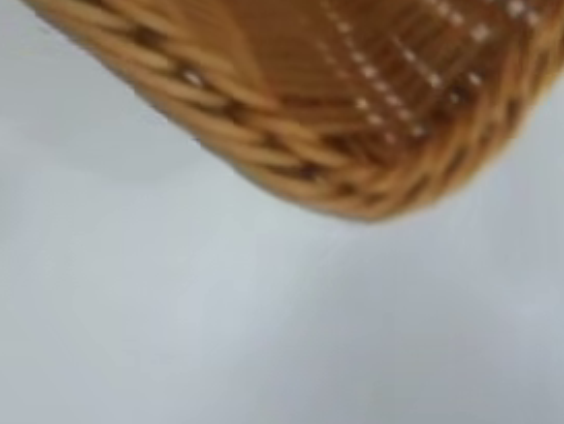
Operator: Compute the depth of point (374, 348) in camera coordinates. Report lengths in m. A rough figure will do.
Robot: roughly 0.35 m
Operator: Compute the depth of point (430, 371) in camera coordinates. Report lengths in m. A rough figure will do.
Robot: roughly 0.37 m
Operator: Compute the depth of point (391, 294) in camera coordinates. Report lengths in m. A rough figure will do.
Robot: roughly 0.34 m
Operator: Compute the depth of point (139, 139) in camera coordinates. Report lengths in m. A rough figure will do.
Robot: roughly 0.28 m
